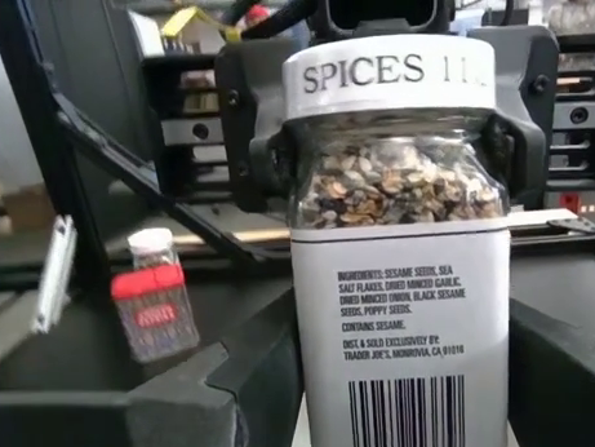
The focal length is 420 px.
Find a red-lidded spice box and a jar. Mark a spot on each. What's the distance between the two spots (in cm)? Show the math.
Red-lidded spice box: pixel (150, 296), depth ≈ 41.4 cm
Jar: pixel (399, 206), depth ≈ 7.6 cm
Offset in the image plane ≈ 22.4 cm
Depth offset = 41.4 − 7.6 = 33.8 cm
Distance = √(offset in the image plane² + depth offset²) = √(22.4² + 33.8²) = 40.5 cm
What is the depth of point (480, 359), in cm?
7.9
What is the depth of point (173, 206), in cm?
56.5
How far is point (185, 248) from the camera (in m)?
0.647
